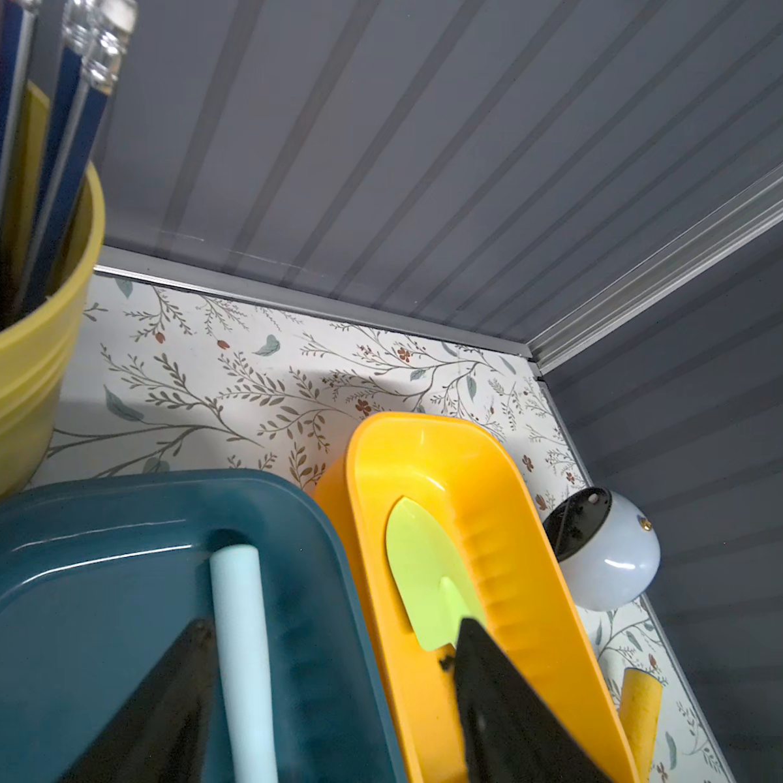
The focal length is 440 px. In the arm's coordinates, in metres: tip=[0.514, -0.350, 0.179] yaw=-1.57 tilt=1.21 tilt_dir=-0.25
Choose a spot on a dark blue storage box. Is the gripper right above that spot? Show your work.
Dark blue storage box: pixel (46, 611)
Spot straight below the gripper: (141, 701)
Gap right in the image ≈ -0.048 m
Gap up in the image ≈ 0.029 m
Image right, in the arm's axes = (cos(yaw), sin(yaw)) = (cos(-1.57), sin(-1.57)) = (0.001, -1.000)
Image up, in the arm's axes = (-sin(yaw), cos(yaw)) = (1.000, 0.001)
Move = gap right × image right + gap up × image up = -0.048 × (0.001, -1.000) + 0.029 × (1.000, 0.001) = (0.029, 0.048) m
Target = tip + move = (0.514, -0.350) + (0.029, 0.048) = (0.543, -0.302) m
Distance to move = √(0.029² + 0.048²) = 0.056 m
Lined up (within 0.02 m)? 0.056 ≥ 0.02, so no
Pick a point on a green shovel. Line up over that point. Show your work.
Green shovel: pixel (424, 583)
Spot straight below the gripper: (141, 701)
Gap right in the image ≈ 0.163 m
Gap up in the image ≈ 0.068 m
Image right, in the arm's axes = (cos(yaw), sin(yaw)) = (cos(-1.57), sin(-1.57)) = (0.001, -1.000)
Image up, in the arm's axes = (-sin(yaw), cos(yaw)) = (1.000, 0.001)
Move = gap right × image right + gap up × image up = 0.163 × (0.001, -1.000) + 0.068 × (1.000, 0.001) = (0.068, -0.163) m
Target = tip + move = (0.514, -0.350) + (0.068, -0.163) = (0.582, -0.513) m
Distance to move = √(0.068² + (-0.163)²) = 0.177 m
Already lined up (within 0.02 m)? 0.177 ≥ 0.02, so no
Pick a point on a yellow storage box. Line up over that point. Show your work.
Yellow storage box: pixel (383, 441)
Spot straight below the gripper: (141, 701)
Gap right in the image ≈ 0.112 m
Gap up in the image ≈ 0.141 m
Image right, in the arm's axes = (cos(yaw), sin(yaw)) = (cos(-1.57), sin(-1.57)) = (0.001, -1.000)
Image up, in the arm's axes = (-sin(yaw), cos(yaw)) = (1.000, 0.001)
Move = gap right × image right + gap up × image up = 0.112 × (0.001, -1.000) + 0.141 × (1.000, 0.001) = (0.141, -0.112) m
Target = tip + move = (0.514, -0.350) + (0.141, -0.112) = (0.655, -0.462) m
Distance to move = √(0.141² + (-0.112)²) = 0.180 m
Already lined up (within 0.02 m)? 0.180 ≥ 0.02, so no
